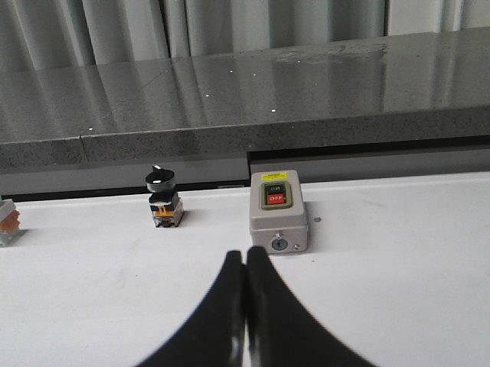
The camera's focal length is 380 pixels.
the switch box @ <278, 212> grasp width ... 5.6 cm
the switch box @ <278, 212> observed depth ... 37.8 cm
